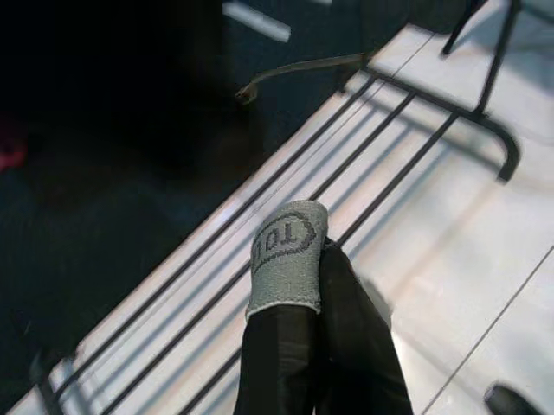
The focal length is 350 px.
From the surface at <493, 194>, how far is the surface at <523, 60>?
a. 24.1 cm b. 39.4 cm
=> b
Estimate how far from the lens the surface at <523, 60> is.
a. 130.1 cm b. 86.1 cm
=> b
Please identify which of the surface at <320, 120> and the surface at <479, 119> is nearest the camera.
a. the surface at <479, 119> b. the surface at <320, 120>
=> a
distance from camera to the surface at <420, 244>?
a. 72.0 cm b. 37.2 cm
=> a
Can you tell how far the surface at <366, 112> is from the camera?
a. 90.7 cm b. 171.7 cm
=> a
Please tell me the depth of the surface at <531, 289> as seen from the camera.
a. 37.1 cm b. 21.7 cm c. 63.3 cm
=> c
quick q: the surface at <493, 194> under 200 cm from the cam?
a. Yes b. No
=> a
